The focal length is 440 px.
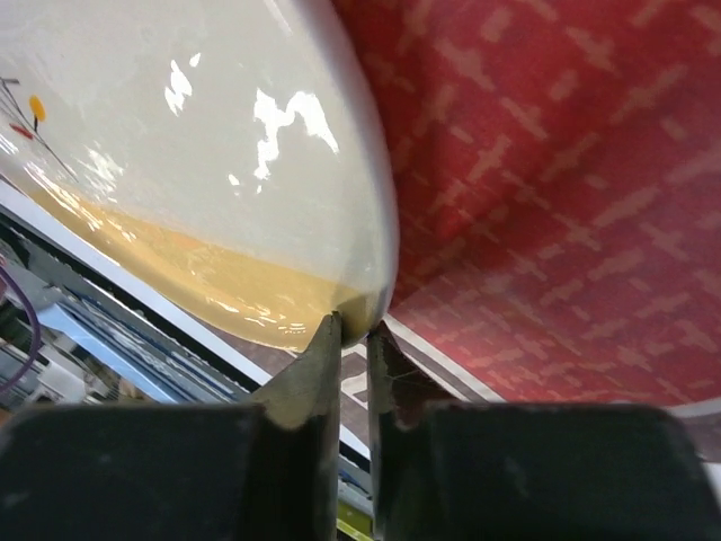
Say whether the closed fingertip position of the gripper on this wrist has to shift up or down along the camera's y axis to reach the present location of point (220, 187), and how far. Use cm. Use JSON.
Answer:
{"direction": "up", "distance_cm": 4.2}

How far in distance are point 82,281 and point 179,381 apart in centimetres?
19.0

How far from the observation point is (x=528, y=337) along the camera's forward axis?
13.0 cm

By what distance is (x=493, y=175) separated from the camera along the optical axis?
94mm

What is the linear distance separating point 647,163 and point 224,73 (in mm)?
88

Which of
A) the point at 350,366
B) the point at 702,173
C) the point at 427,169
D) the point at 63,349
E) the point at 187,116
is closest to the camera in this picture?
the point at 702,173

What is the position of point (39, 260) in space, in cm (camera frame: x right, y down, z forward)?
(-28.1, -0.6, 39.0)

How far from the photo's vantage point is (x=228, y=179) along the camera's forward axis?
13.5 cm

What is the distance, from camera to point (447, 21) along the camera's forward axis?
74 millimetres

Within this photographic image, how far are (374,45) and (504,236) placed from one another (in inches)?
2.02

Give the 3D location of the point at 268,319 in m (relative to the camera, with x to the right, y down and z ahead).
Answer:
(-0.040, 0.023, 0.196)

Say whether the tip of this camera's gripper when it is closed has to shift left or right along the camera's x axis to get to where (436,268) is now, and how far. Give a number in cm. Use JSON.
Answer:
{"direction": "right", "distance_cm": 2.4}

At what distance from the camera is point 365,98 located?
9.1 centimetres

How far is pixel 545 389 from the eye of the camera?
0.482ft

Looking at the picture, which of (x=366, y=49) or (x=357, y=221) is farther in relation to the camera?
(x=357, y=221)

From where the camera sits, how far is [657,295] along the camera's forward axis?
0.317ft

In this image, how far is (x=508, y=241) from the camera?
0.347ft

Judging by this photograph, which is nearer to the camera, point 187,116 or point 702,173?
point 702,173

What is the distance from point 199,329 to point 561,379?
252 mm

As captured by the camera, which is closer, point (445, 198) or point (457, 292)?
point (445, 198)

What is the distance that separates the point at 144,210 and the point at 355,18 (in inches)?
5.27

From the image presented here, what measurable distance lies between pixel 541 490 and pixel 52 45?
0.16 m

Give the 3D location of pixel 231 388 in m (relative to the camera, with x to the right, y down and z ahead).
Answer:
(-0.119, 0.113, 0.415)

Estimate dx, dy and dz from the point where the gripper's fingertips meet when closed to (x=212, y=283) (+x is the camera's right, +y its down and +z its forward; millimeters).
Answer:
(-65, -10, 54)

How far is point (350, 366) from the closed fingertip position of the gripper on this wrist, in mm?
74

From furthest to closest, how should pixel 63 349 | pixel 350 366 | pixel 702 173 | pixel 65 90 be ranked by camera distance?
pixel 63 349, pixel 350 366, pixel 65 90, pixel 702 173

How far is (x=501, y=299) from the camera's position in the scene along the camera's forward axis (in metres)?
0.12
